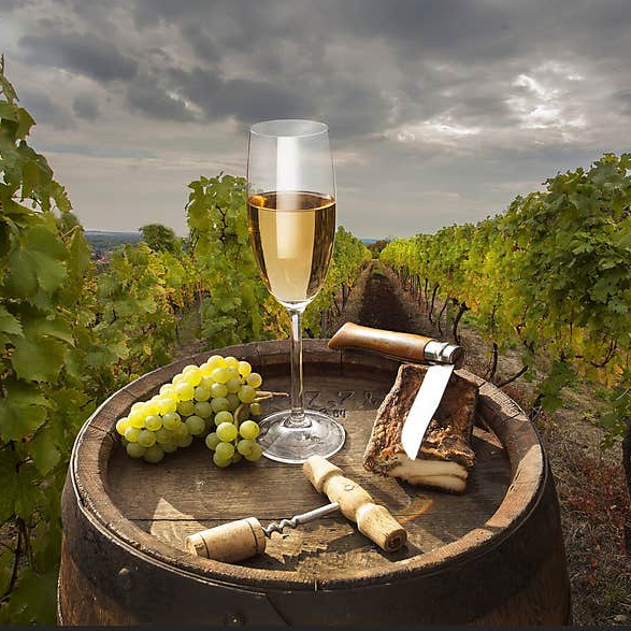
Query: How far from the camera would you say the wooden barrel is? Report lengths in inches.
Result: About 14.9 inches
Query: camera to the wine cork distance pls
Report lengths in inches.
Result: About 14.3 inches
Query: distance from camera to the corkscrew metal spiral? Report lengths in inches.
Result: About 15.5 inches
